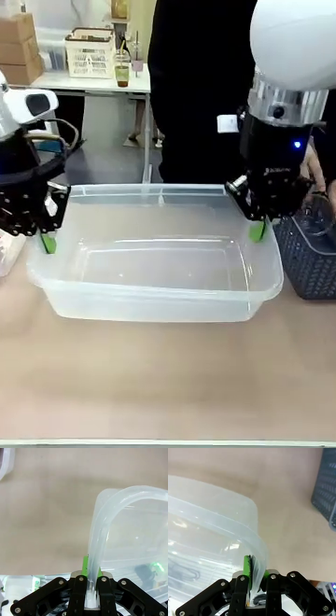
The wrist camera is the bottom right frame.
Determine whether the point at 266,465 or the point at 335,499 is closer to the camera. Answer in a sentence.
Of the point at 335,499 and the point at 266,465, the one nearer the lens is the point at 335,499.
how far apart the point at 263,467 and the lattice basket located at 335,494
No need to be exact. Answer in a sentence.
The lattice basket located at 335,494 lies at a distance from the point at 263,467 of about 17 centimeters.
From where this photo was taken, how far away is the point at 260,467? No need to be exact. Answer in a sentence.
The z-distance from the camera to the point at 260,467 is 28 centimeters.
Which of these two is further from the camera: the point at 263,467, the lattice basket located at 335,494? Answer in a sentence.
Out of the point at 263,467 and the lattice basket located at 335,494, the one further from the camera is the point at 263,467.
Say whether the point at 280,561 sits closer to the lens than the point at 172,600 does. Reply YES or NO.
YES.
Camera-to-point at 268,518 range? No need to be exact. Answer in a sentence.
In camera coordinates, the point at 268,518 has a depth of 34 centimeters.
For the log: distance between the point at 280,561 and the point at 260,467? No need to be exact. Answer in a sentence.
From the point at 280,561 to the point at 260,467 it is 29 centimeters.
